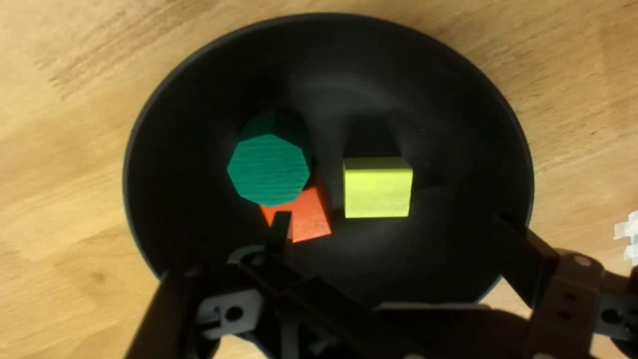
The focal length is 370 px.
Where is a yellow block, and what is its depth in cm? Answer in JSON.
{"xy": [377, 194], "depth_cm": 19.2}
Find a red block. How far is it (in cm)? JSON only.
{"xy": [312, 219], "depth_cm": 19.8}
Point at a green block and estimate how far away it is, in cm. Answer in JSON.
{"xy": [268, 170], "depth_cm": 17.3}
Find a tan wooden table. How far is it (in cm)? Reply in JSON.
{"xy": [70, 150], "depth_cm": 21.5}
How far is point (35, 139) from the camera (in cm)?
21.2
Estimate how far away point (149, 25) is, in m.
0.180
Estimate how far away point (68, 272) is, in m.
0.266
